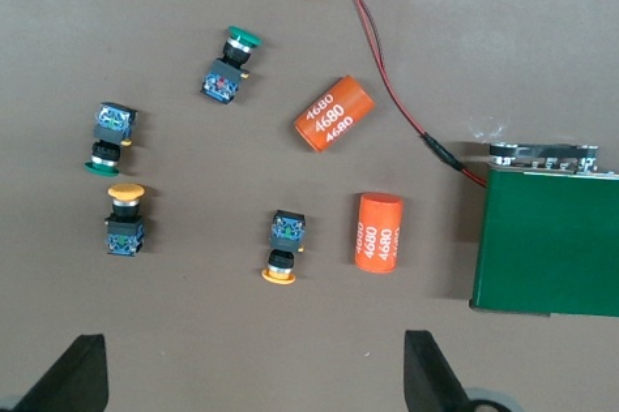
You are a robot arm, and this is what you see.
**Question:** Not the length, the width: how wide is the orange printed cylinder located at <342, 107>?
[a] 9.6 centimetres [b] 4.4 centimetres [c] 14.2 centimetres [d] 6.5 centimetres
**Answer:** b

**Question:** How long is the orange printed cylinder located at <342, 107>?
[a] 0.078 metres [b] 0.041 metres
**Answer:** a

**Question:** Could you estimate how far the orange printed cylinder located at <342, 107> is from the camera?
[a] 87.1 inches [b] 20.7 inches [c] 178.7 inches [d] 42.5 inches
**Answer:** b

